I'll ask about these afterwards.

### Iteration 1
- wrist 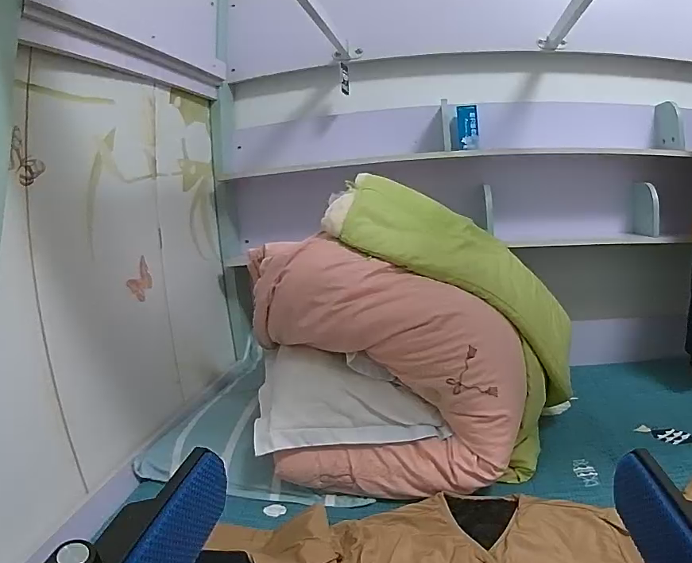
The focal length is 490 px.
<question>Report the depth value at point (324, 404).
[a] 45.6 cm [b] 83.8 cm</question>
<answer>b</answer>

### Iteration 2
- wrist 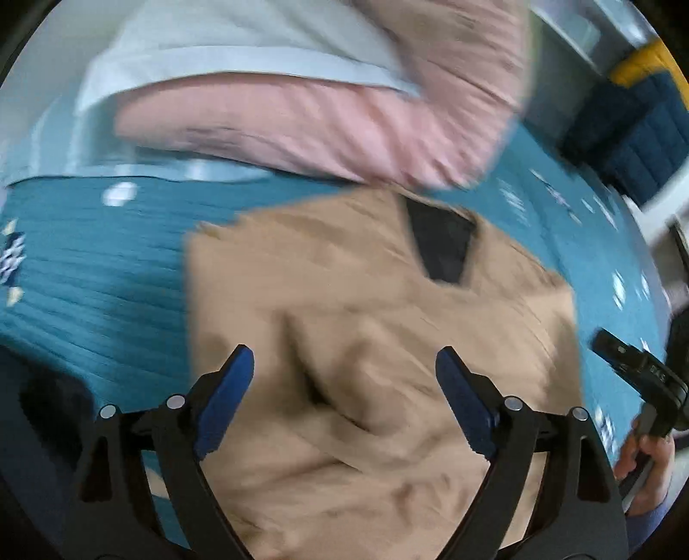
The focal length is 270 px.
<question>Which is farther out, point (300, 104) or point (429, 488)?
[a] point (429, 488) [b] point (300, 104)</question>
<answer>b</answer>
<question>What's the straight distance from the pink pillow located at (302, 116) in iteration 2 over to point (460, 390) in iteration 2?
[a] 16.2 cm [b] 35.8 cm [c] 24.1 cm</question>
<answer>c</answer>
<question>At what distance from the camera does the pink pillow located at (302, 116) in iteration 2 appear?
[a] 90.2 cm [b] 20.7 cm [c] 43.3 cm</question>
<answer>b</answer>

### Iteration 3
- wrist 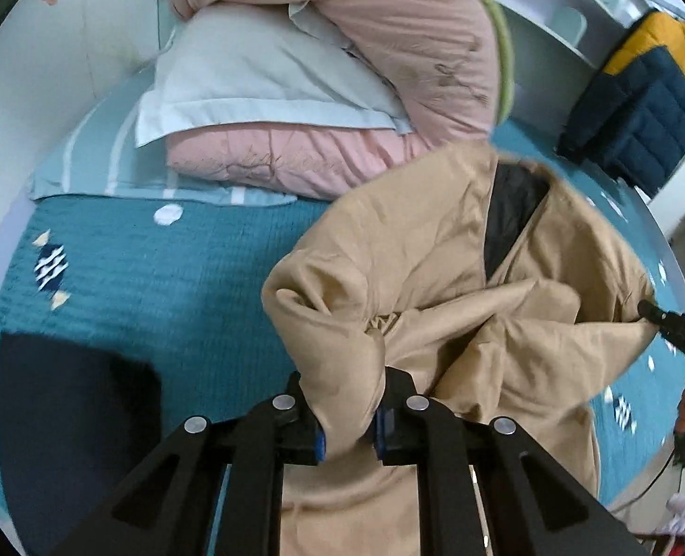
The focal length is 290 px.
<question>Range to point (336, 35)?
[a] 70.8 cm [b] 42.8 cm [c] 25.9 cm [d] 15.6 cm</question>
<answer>c</answer>

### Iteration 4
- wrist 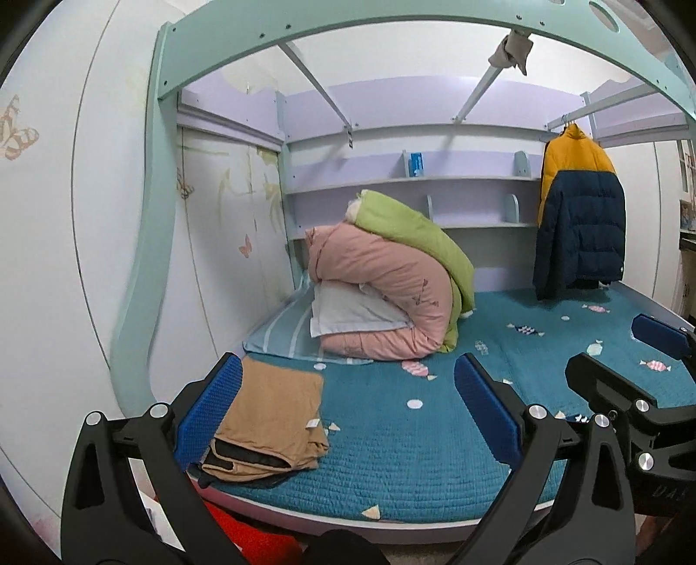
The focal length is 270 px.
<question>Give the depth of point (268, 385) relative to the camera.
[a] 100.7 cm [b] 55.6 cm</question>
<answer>b</answer>
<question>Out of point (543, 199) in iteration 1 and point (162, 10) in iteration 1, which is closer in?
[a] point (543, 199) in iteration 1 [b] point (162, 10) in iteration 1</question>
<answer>b</answer>
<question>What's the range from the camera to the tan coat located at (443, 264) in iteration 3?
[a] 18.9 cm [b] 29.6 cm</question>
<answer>a</answer>
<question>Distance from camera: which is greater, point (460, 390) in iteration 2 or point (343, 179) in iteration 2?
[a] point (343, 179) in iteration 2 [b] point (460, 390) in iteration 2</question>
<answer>a</answer>
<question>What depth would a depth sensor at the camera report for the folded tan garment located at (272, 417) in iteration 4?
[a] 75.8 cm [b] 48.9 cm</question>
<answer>b</answer>
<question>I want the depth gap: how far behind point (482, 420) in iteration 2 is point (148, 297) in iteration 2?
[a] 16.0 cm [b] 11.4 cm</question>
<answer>b</answer>
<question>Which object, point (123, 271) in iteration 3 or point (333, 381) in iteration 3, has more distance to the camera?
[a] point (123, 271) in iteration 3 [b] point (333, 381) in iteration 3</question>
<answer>a</answer>
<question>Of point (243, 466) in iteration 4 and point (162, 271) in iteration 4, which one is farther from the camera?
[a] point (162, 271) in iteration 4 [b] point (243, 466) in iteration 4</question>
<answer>a</answer>
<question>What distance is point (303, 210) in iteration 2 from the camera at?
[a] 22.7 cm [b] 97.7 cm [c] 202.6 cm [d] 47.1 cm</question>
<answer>a</answer>
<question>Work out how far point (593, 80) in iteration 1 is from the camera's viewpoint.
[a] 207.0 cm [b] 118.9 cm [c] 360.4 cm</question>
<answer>b</answer>
